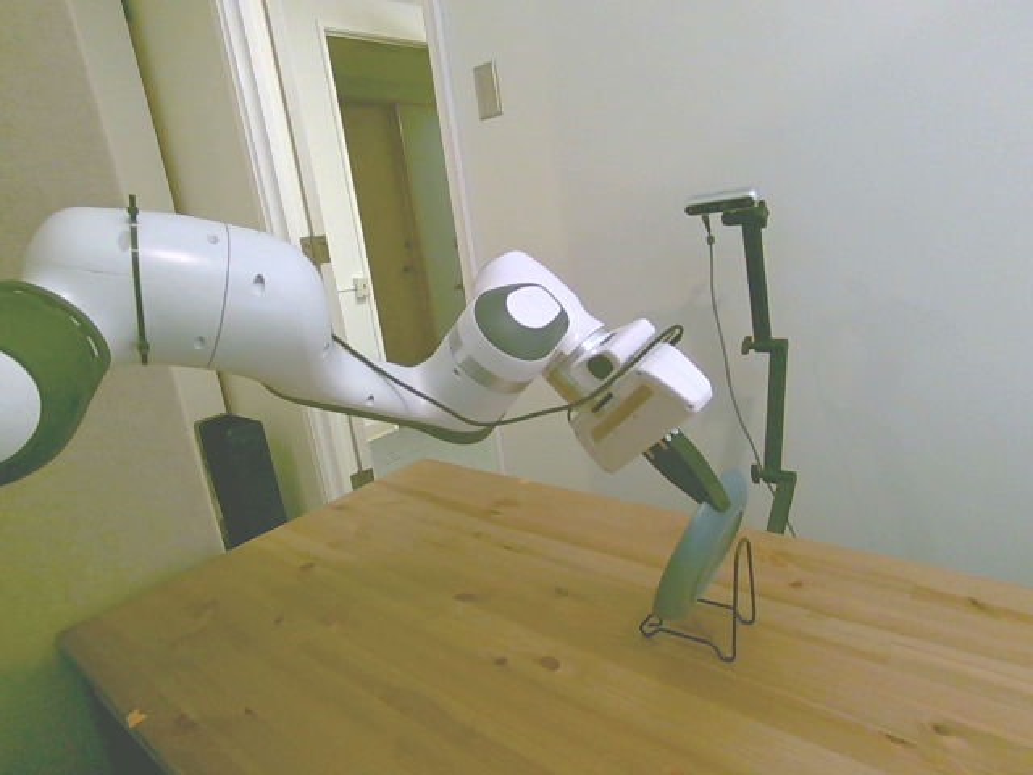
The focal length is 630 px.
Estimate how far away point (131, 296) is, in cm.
40.6
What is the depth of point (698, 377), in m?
0.588
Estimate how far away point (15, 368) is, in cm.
33.4
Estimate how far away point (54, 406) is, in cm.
34.9
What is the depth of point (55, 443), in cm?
35.9
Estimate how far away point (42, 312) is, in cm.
36.0
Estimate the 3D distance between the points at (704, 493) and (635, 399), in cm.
12.2
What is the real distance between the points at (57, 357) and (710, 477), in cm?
55.4
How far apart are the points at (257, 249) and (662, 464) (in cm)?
44.1
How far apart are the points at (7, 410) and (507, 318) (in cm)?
35.8
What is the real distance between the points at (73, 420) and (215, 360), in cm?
10.1
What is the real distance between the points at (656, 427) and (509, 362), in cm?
16.8
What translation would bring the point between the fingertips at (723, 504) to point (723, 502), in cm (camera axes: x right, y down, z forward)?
-0.3, -0.3, -0.9
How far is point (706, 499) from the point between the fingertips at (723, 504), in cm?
2.0
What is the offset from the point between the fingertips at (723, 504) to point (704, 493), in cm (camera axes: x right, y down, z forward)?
-2.2, -1.3, -0.8
